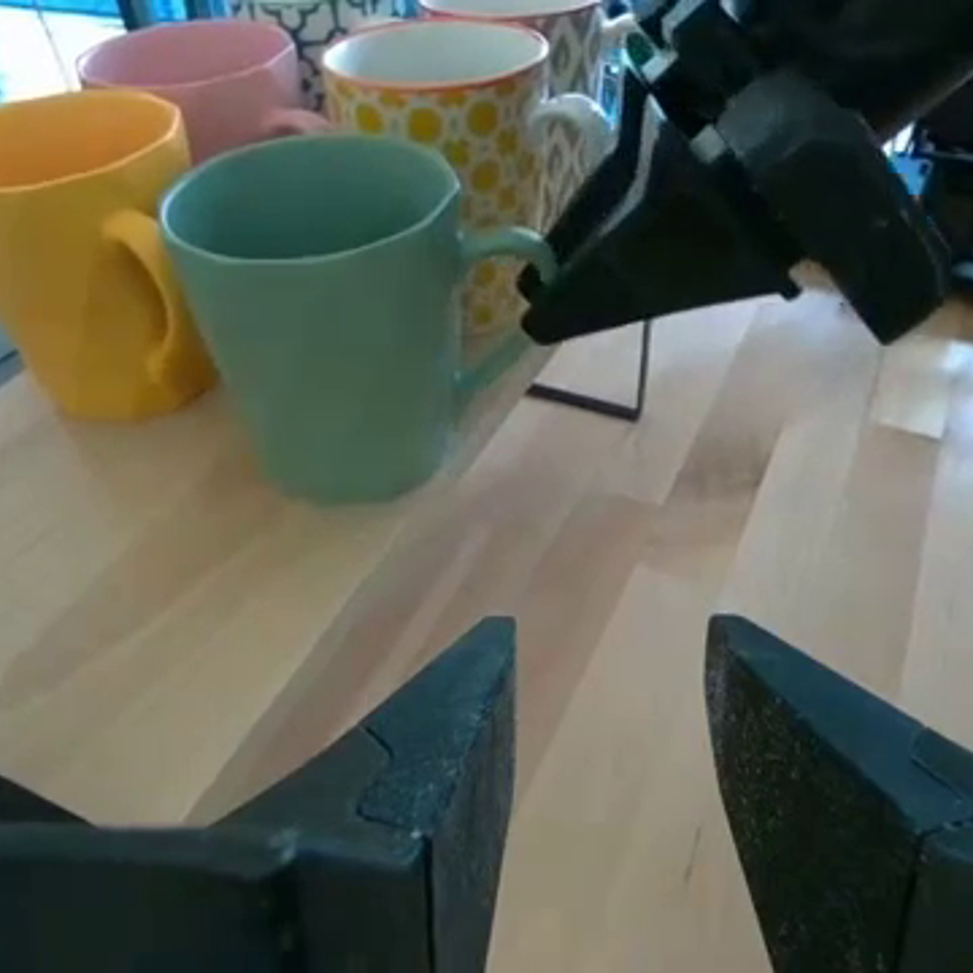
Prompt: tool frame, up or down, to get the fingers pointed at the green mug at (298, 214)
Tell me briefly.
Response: Shift up.

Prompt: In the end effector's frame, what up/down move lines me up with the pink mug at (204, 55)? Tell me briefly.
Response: It's 4.2 inches up in the gripper's frame.

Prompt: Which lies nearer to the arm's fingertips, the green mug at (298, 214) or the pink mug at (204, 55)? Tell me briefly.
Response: I'd say the green mug.

